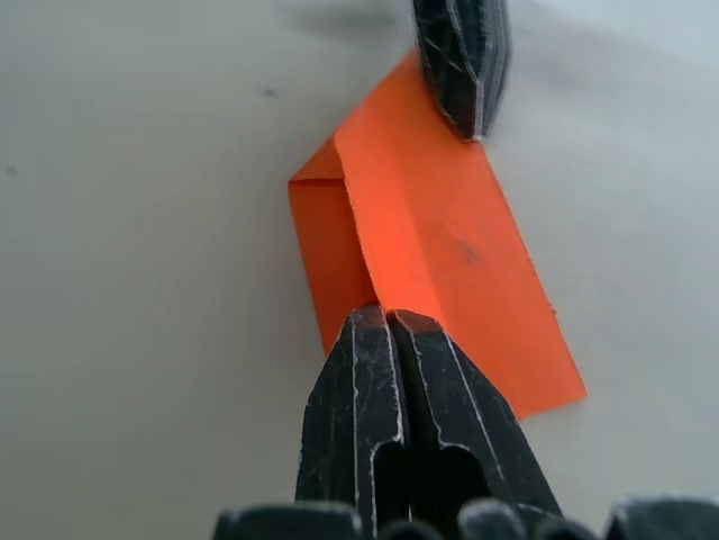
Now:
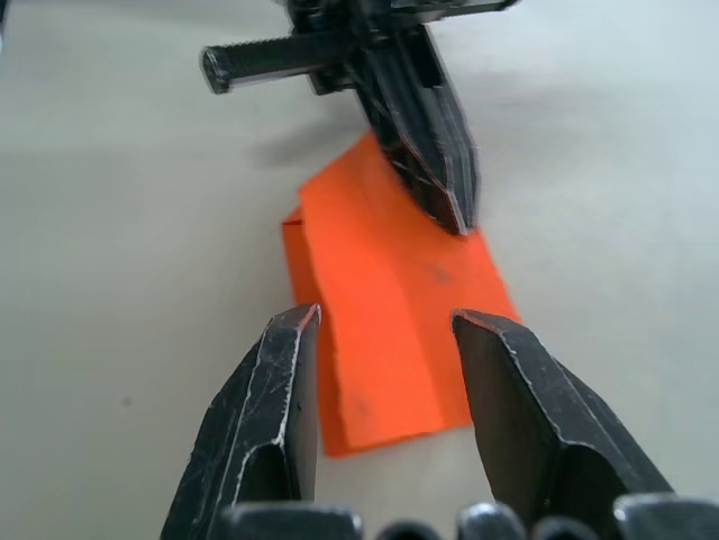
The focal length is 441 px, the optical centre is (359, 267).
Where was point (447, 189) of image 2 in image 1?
moved
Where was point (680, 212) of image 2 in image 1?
[639, 171]
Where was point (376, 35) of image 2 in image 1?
out of view
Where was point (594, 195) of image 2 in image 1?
[558, 129]
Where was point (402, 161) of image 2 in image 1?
moved
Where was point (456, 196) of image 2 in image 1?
moved
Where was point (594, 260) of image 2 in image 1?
[538, 184]
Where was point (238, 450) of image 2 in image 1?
on the gripper
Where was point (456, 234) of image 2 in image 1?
moved
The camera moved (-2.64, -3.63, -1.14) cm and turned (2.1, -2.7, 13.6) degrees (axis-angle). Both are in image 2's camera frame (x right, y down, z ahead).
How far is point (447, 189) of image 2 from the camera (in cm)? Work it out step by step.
In image 1: it moved, so can't triangulate
Depth ≈ 14.8 cm
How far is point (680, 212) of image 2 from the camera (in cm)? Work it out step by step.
In image 1: (639, 171)
Lens distortion: small
Corrected for the turn = (639, 171) rotated by (-2.1, 2.7, -13.6) degrees = (636, 118)
Parallax in y = 118 - 212 = -94 px
Pixels from centre = 118 - 267 = -149 px
Depth = (focal length × move down - pixels from centre × move ahead) / parallax = (441 × (-3.63) - (-149) × (-1.14)) / (-94) = (-1600.83 - 169.86) / (-94) = -1770.69 / (-94) = 18.8 cm
